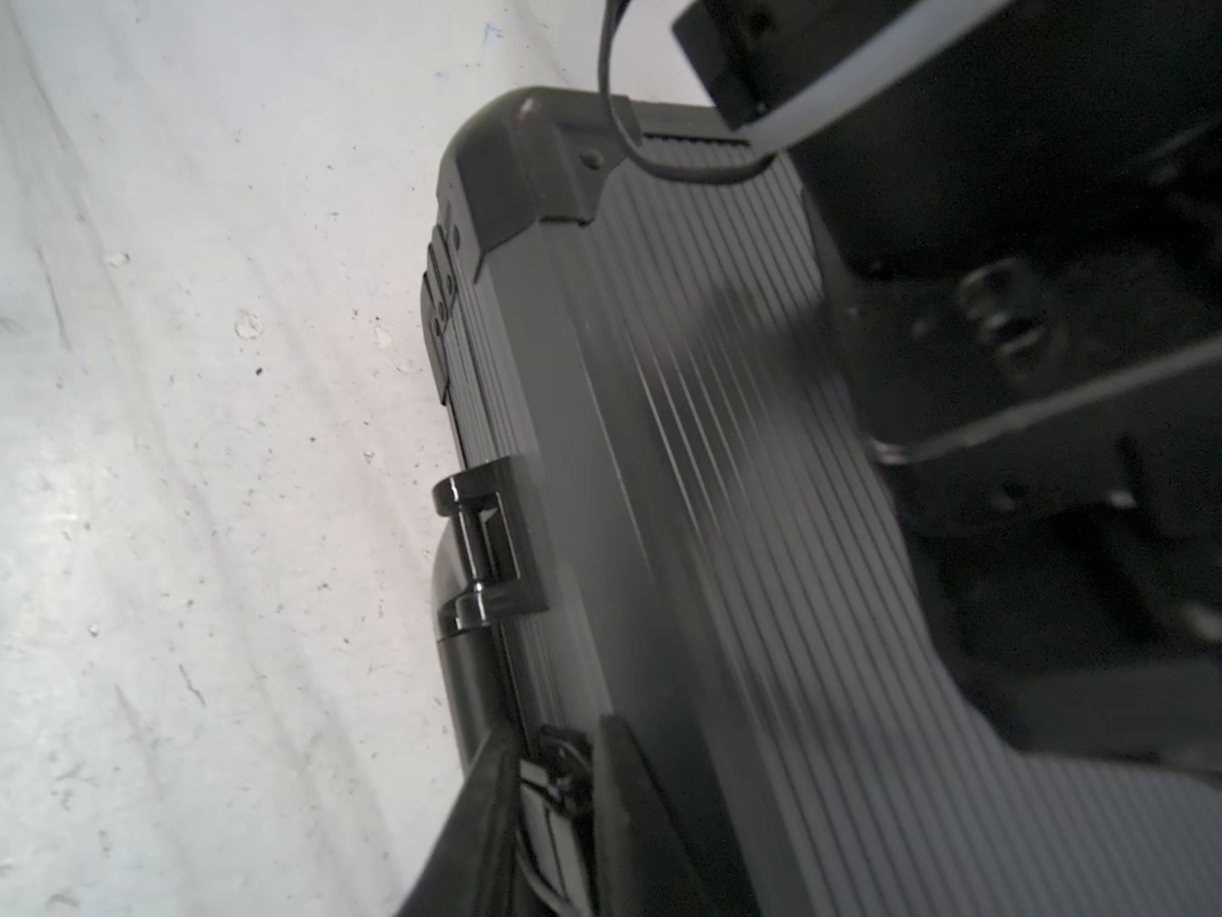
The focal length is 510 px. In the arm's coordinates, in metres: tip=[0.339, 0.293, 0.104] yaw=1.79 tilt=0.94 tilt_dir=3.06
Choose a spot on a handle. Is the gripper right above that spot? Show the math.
Handle: pixel (468, 682)
Where the gripper would land: (586, 755)
Offset right in the picture ≈ -0.011 m
Offset up in the picture ≈ 0.013 m
Picture right, in the arm's axes = (cos(yaw), sin(yaw)) = (cos(1.79), sin(1.79)) = (-0.217, 0.976)
Picture up, in the arm's axes = (-sin(yaw), cos(yaw)) = (-0.976, -0.217)
Move = offset right × picture right + offset up × picture up = -0.011 × (-0.217, 0.976) + 0.013 × (-0.976, -0.217) = (-0.010, -0.014) m
New position = tip + move = (0.339, 0.293) + (-0.010, -0.014) = (0.329, 0.279) m
Length of the move = √((-0.010)² + (-0.014)²) = 0.017 m
Lined up (within 0.02 m)? 0.017 < 0.02, so yes
